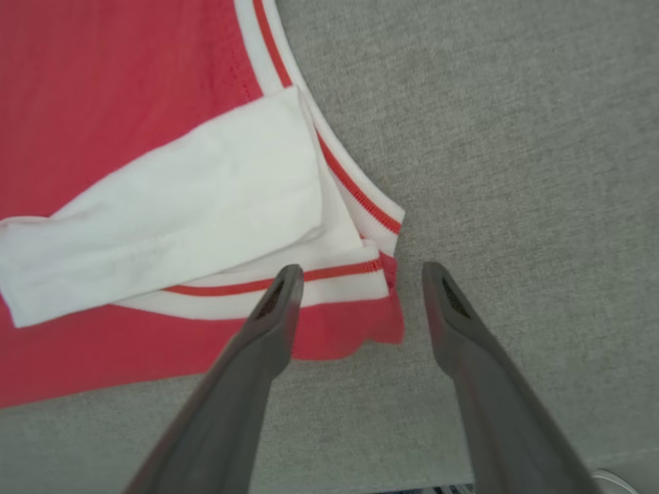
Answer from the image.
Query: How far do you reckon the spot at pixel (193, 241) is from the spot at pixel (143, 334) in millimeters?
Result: 50 mm
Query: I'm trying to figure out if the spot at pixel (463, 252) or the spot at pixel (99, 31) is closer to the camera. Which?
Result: The spot at pixel (463, 252)
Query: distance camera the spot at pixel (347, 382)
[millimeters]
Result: 128 mm
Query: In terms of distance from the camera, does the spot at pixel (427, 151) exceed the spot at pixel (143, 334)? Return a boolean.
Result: False
